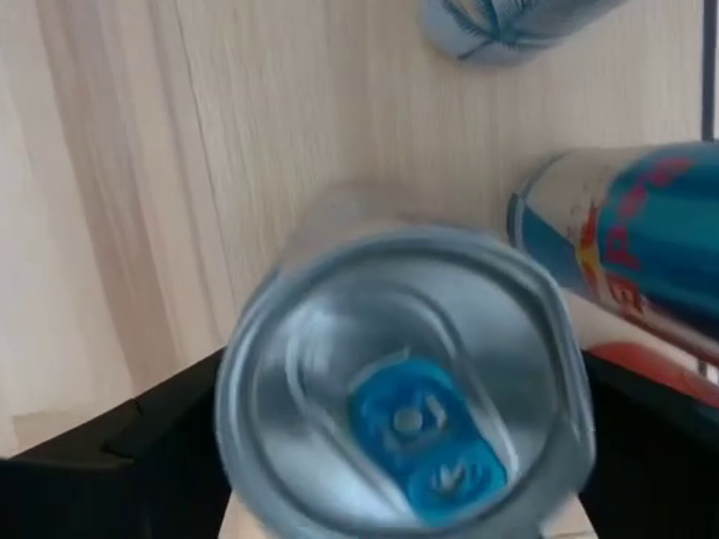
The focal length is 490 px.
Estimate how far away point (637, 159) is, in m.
0.134
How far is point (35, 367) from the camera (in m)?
0.247
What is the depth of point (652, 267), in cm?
10.9
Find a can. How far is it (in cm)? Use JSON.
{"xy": [403, 402], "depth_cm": 7.2}
